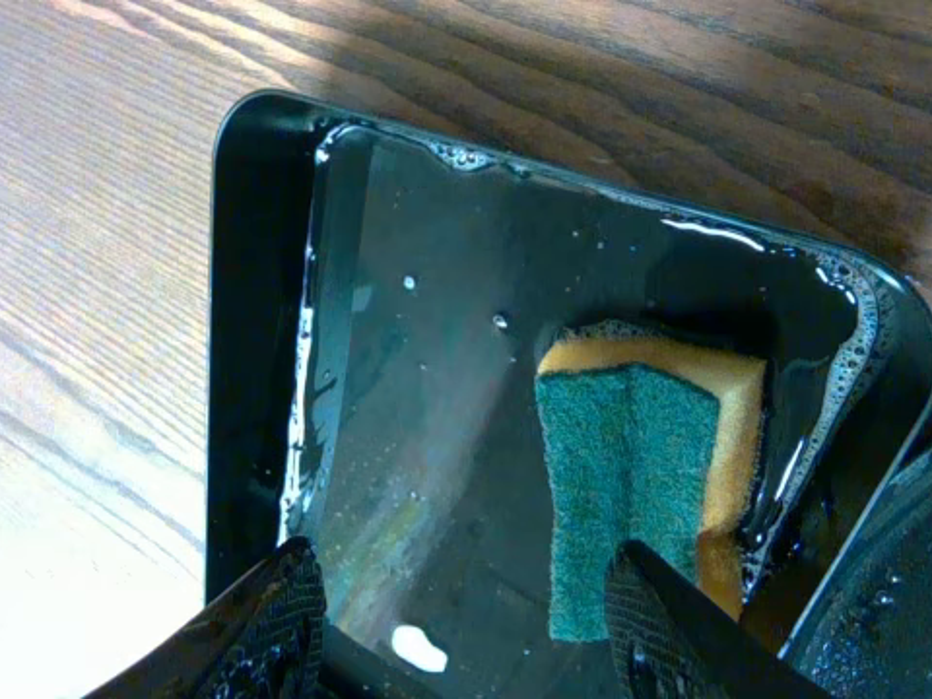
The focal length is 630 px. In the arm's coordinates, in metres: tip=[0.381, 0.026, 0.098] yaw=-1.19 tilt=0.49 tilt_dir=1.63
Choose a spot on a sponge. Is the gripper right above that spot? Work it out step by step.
Sponge: pixel (645, 397)
Spot straight below the gripper: (589, 411)
Gap right in the image ~ 0.013 m
Gap up in the image ~ 0.006 m
Image right, in the arm's axes = (cos(yaw), sin(yaw)) = (cos(-1.19), sin(-1.19)) = (0.372, -0.928)
Image up, in the arm's axes = (-sin(yaw), cos(yaw)) = (0.928, 0.372)
Move = gap right * image right + gap up * image up = 0.013 * (0.372, -0.928) + 0.006 * (0.928, 0.372) = (0.010, -0.010) m
Goal = tip + move = (0.381, 0.026) + (0.010, -0.010) = (0.391, 0.016) m
Length of the move = sqrt(0.010**2 + (-0.010)**2) = 0.014 m
Lined up (within 0.02 m)? 0.014 < 0.02, so yes
